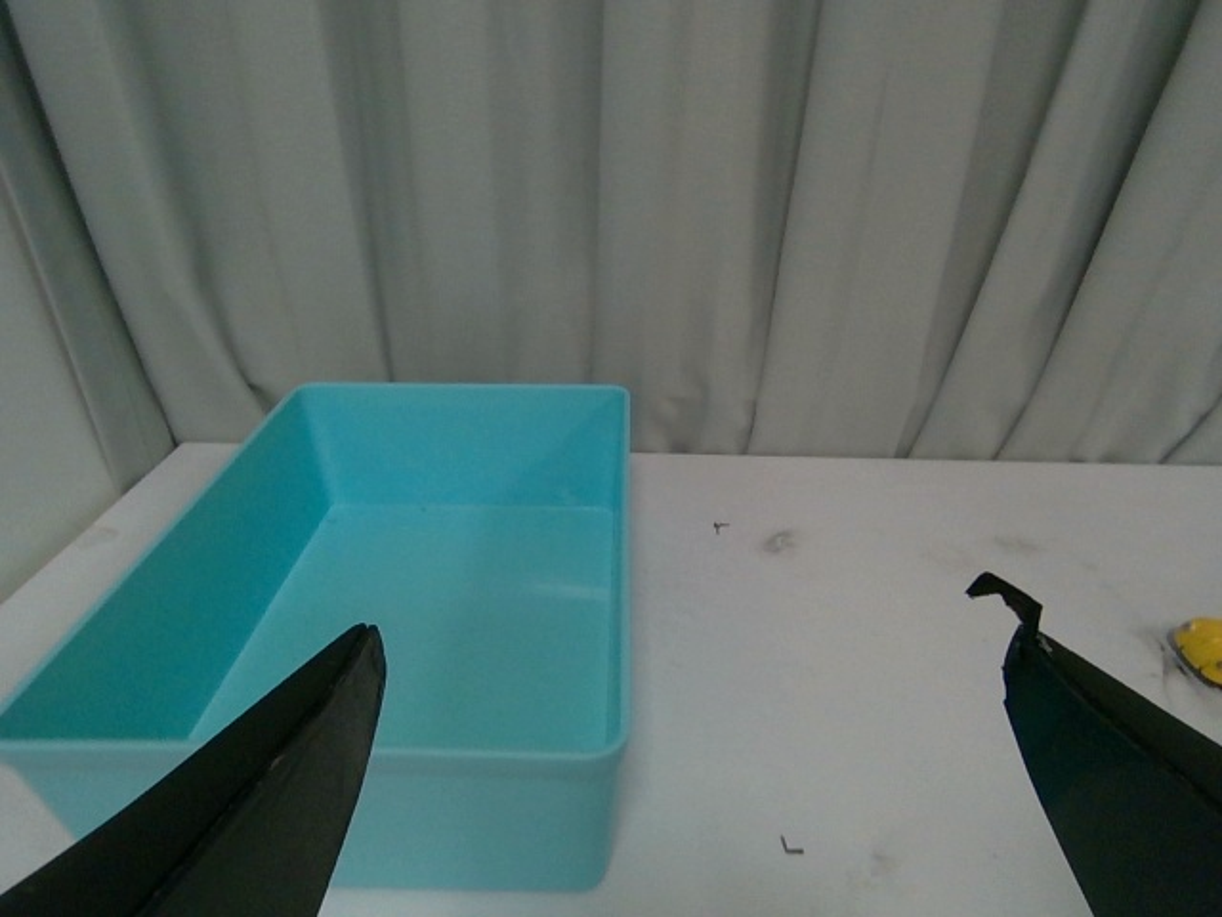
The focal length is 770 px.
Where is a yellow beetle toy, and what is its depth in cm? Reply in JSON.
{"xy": [1201, 652], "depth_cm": 43.7}
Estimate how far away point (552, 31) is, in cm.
45.5
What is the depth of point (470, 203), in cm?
50.2
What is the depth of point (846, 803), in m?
0.376
